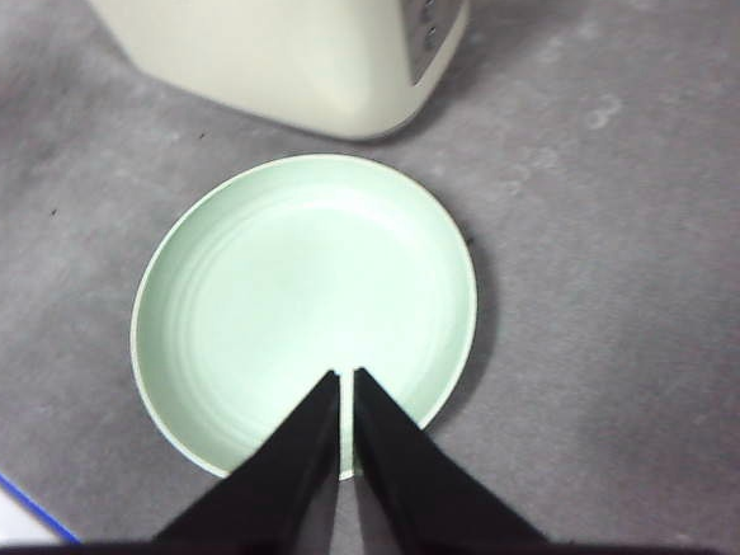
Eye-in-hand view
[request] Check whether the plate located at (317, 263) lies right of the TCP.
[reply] nope
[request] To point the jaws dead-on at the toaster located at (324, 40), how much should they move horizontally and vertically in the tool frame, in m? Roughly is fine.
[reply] left: 0.01 m, up: 0.07 m
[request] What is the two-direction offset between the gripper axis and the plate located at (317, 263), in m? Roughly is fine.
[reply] left: 0.02 m, down: 0.07 m
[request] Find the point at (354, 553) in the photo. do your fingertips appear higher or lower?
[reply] higher
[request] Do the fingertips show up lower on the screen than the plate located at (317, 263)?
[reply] yep
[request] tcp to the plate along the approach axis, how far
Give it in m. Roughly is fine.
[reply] 0.23 m
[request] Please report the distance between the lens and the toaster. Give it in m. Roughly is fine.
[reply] 0.30 m
